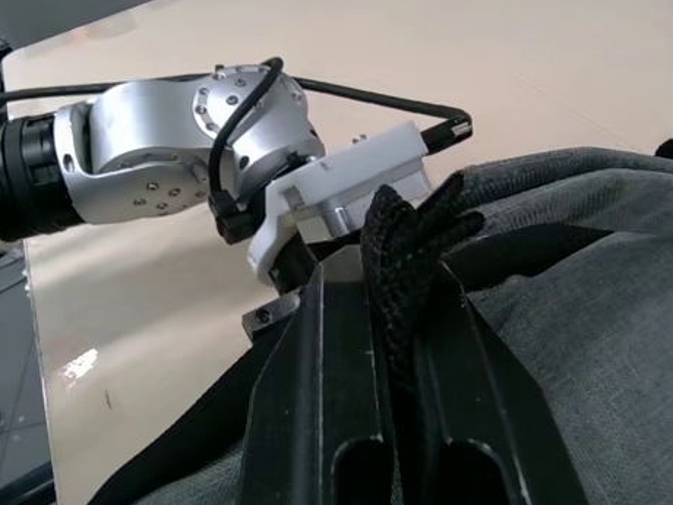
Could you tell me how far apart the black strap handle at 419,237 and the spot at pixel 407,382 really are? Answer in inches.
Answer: about 0.7 in
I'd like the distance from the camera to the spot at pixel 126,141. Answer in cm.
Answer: about 24.6 cm
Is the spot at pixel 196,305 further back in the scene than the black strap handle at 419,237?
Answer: yep
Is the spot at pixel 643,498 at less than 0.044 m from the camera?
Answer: nope
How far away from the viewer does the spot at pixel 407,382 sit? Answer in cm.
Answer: about 6.9 cm
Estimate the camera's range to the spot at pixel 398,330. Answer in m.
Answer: about 0.070 m
